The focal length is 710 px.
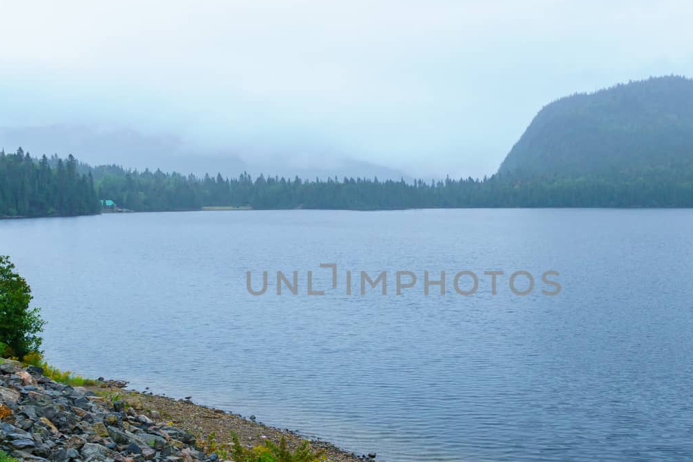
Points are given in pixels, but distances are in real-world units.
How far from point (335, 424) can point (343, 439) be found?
1.92 metres

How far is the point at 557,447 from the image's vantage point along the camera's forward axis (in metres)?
23.0

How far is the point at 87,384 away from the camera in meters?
27.7

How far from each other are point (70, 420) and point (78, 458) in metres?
3.62

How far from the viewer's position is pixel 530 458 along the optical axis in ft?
72.2

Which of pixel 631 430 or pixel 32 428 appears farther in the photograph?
pixel 631 430

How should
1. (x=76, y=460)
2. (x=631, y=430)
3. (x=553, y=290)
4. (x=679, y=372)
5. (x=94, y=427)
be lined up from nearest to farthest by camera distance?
(x=76, y=460)
(x=94, y=427)
(x=631, y=430)
(x=679, y=372)
(x=553, y=290)

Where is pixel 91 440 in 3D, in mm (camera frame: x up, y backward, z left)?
(-4157, -14181, 5026)

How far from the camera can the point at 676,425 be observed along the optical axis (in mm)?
24948

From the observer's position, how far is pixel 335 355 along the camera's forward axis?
3847 centimetres

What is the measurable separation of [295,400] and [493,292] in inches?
1401

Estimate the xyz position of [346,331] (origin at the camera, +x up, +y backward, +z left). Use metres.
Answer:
(-6.50, -45.33, -0.02)

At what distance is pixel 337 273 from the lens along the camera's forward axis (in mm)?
78727

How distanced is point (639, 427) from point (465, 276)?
1950 inches

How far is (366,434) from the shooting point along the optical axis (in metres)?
25.1

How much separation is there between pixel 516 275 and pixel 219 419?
53.9m

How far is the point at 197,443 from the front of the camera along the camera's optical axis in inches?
734

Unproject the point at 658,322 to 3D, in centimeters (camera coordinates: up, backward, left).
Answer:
(-607, -4558, -2085)

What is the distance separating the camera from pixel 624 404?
27817mm

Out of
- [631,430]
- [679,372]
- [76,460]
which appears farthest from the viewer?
[679,372]

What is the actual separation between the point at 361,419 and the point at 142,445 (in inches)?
516

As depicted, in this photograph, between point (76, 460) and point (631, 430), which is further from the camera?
point (631, 430)

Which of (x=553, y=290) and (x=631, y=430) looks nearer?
(x=631, y=430)
